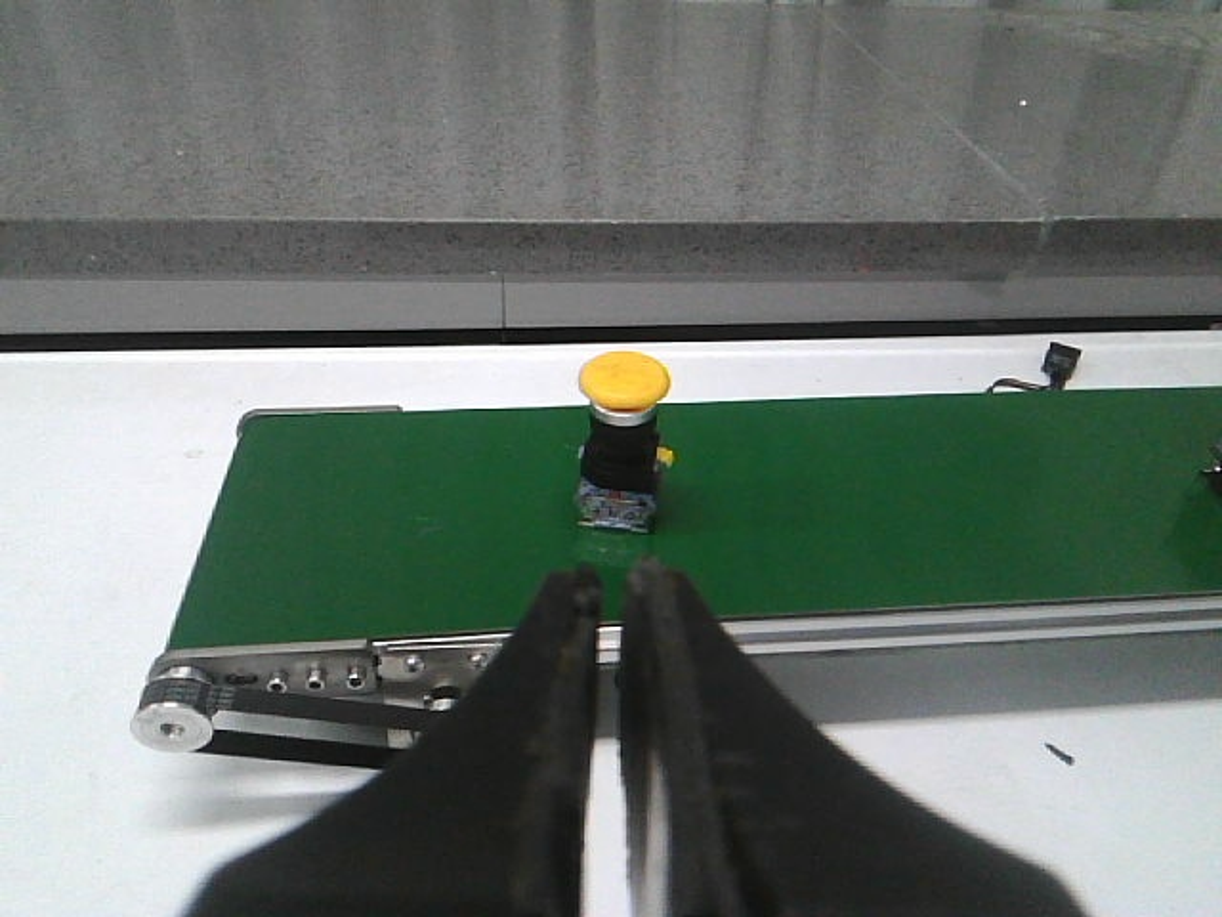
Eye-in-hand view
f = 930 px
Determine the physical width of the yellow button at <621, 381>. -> 3.7cm
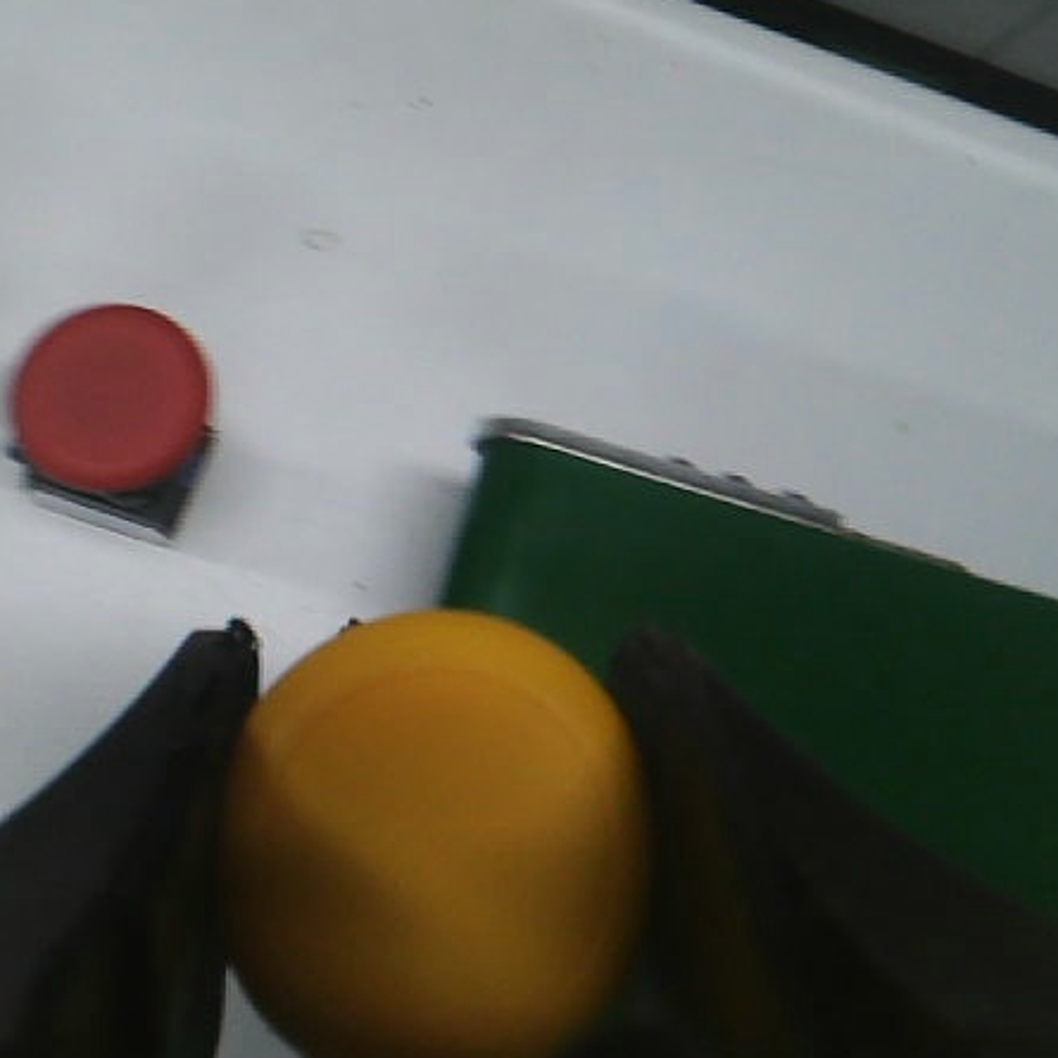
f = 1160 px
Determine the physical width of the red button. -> 3.7cm
